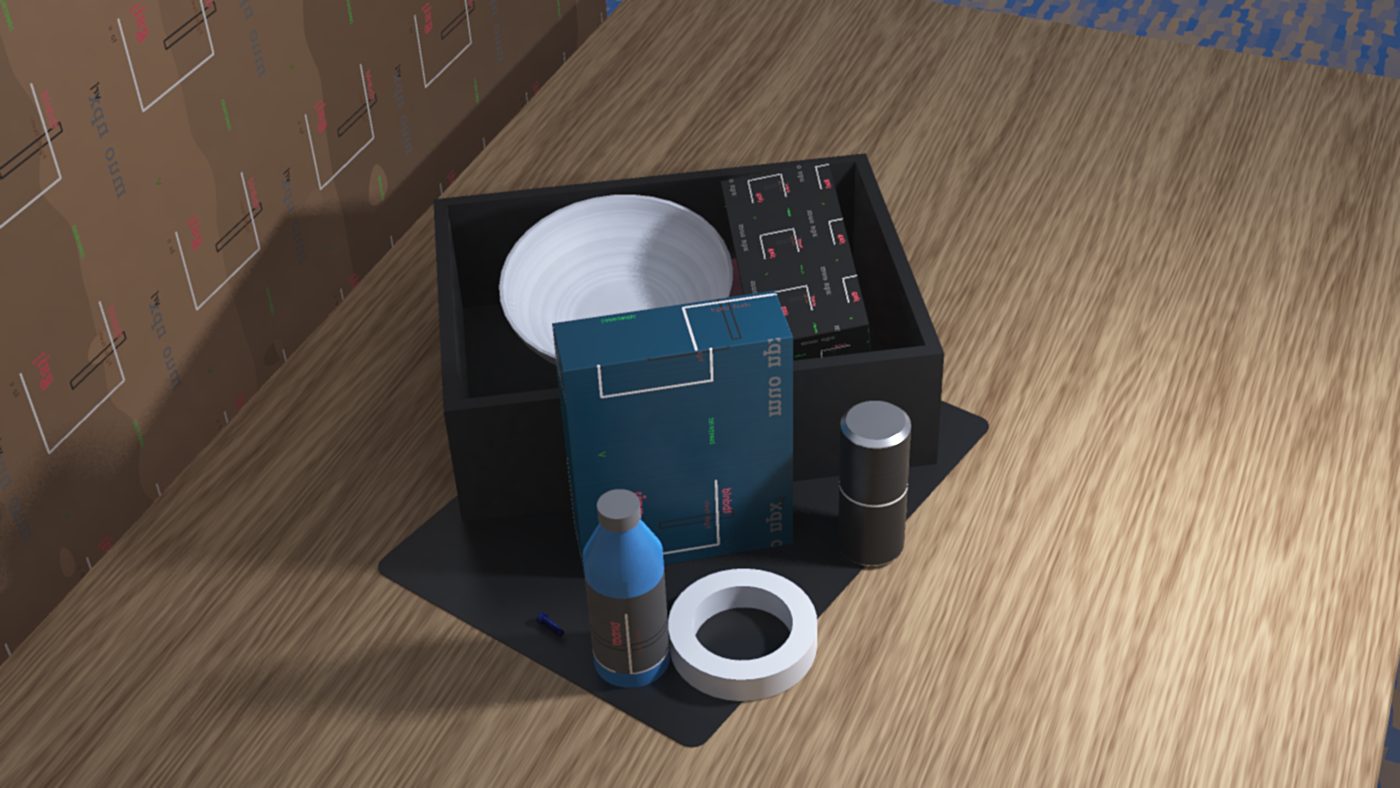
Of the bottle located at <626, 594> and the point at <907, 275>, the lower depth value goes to the bottle located at <626, 594>.
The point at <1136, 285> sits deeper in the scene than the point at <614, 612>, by 0.41 metres.
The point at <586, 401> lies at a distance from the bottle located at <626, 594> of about 0.14 metres.
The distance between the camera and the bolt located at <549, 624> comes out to 1.38 metres.
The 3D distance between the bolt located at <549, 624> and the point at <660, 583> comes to 0.13 metres.
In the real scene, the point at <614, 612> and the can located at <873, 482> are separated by 0.23 metres, point to point.
